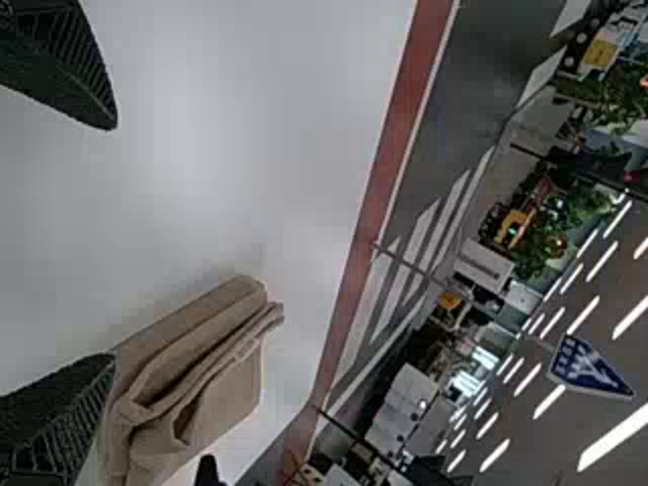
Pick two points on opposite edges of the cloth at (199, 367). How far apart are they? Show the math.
True size: about 19.7 cm
Edges: (99, 445), (280, 305)
Apparent size = sqrt((280 - 99)^2 + (445 - 305)^2) = 229 px
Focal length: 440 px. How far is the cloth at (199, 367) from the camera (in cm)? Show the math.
Distance = focal length * true size / apparent size = 440 * 19.7 / 229 = 37.9 cm
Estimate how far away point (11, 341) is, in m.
0.247
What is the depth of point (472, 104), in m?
3.924
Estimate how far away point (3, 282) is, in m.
0.224
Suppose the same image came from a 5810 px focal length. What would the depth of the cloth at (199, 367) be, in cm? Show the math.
Distance = focal length * true size / apparent size = 5810 * 19.7 / 229 = 499.8 cm
